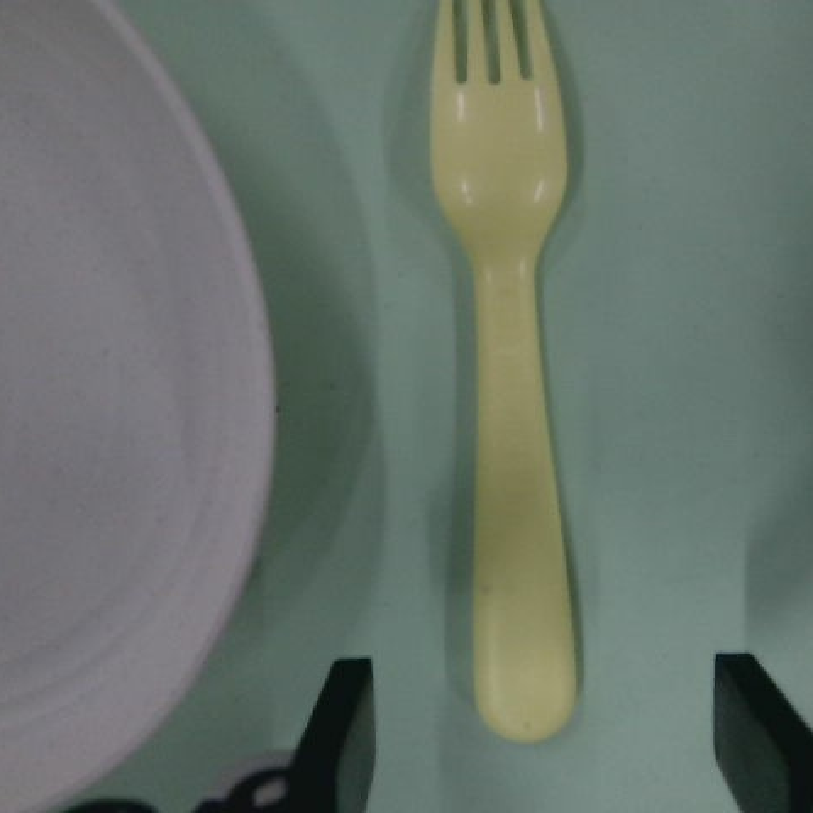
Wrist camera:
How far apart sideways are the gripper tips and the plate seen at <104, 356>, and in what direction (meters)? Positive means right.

-0.091

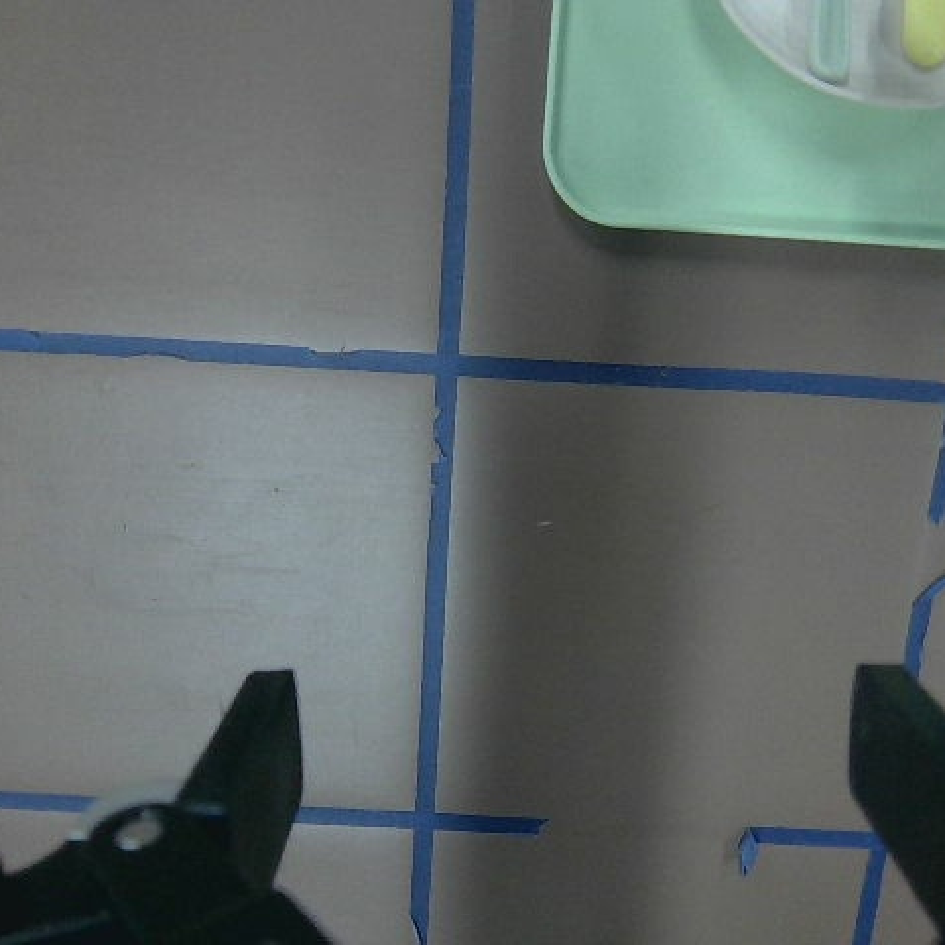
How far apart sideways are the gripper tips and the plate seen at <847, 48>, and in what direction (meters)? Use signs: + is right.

0.127

